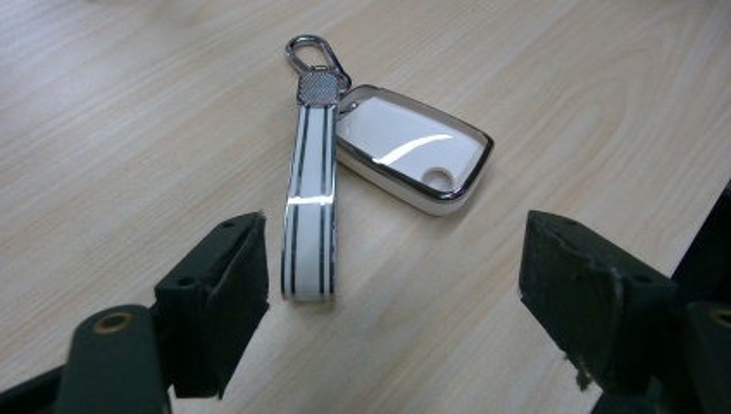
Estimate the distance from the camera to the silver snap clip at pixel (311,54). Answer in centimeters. 18.7 cm
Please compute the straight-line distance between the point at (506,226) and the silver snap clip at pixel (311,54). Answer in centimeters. 12.5 cm
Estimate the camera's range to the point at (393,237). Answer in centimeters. 14.5 cm
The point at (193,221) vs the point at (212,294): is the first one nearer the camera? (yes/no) no
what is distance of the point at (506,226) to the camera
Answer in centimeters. 14.9 cm
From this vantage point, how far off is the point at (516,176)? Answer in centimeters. 15.9 cm
